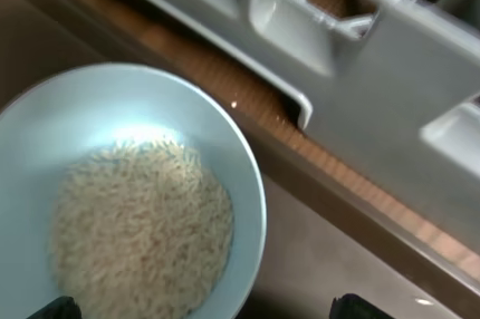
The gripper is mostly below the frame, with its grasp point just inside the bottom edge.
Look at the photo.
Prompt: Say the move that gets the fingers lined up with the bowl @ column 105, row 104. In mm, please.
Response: Shift 43 millimeters left and 34 millimeters up.

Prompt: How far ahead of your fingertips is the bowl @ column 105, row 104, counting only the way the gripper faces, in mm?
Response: Something like 91 millimeters.

